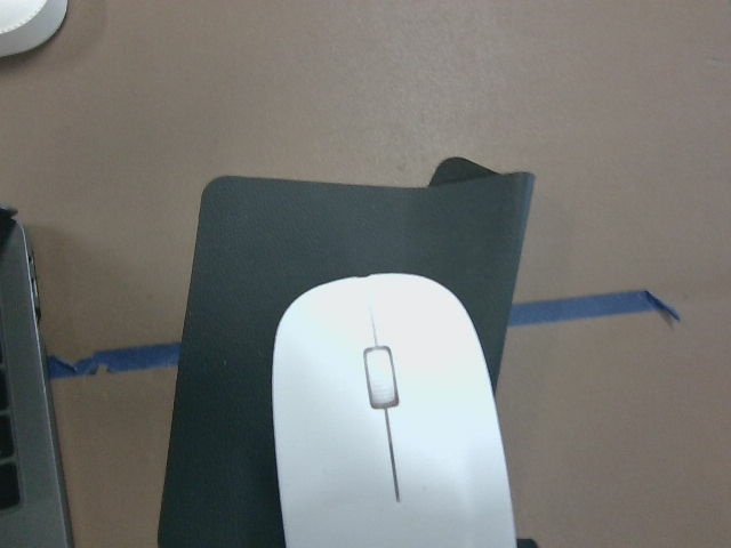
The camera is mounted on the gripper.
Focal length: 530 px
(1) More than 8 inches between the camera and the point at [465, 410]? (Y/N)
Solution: N.
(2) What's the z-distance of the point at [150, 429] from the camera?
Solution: About 22.0 centimetres.
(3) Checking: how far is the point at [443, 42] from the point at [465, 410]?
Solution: About 18.9 centimetres.
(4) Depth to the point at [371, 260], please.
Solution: About 23.8 centimetres.
